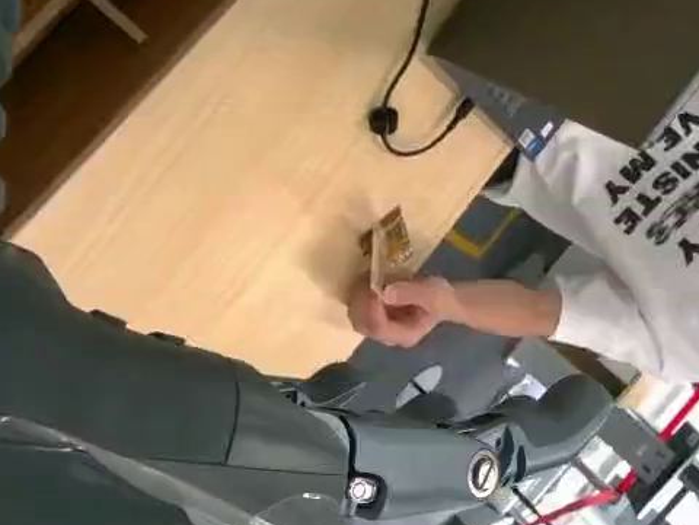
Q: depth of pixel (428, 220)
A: Somewhere near 607 millimeters.
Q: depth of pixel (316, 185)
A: Somewhere near 484 millimeters.
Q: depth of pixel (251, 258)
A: Somewhere near 494 millimeters.
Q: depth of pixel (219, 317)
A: Somewhere near 513 millimeters.
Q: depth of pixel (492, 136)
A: Somewhere near 581 millimeters.
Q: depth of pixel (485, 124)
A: Somewhere near 562 millimeters.
